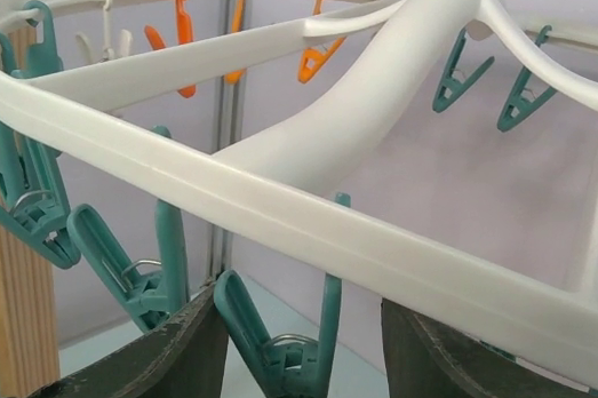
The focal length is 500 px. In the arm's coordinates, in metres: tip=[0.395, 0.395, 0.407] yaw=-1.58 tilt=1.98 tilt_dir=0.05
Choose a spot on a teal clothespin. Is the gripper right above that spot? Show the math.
Teal clothespin: pixel (289, 358)
Going straight down, the gripper lands at: (304, 294)
Error right in the image: about -0.003 m
Error up in the image: about -0.023 m
Image right, in the arm's axes = (cos(yaw), sin(yaw)) = (cos(-1.58), sin(-1.58)) = (-0.009, -1.000)
Image up, in the arm's axes = (-sin(yaw), cos(yaw)) = (1.000, -0.009)
Move = error right * image right + error up * image up = -0.003 * (-0.009, -1.000) + (-0.023) * (1.000, -0.009) = (-0.023, 0.003) m
Target = tip + move = (0.395, 0.395) + (-0.023, 0.003) = (0.372, 0.398) m
Distance to move = sqrt((-0.023)^2 + 0.003^2) = 0.023 m
Lined up (within 0.02 m)? 0.023 >= 0.02, so no
